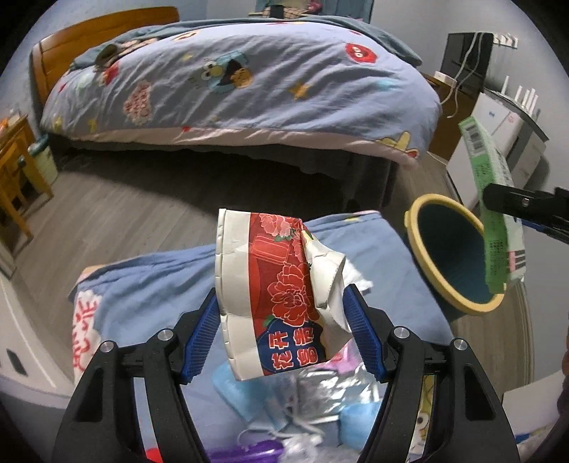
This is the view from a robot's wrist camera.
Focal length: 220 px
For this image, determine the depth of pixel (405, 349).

approximately 6.0 centimetres

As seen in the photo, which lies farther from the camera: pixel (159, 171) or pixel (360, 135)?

pixel (159, 171)

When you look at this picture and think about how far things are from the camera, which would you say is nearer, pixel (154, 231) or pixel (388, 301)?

pixel (388, 301)

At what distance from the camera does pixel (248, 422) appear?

approximately 14.9 centimetres

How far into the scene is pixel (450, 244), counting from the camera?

approximately 40.9 centimetres

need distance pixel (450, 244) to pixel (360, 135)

approximately 33.3 centimetres

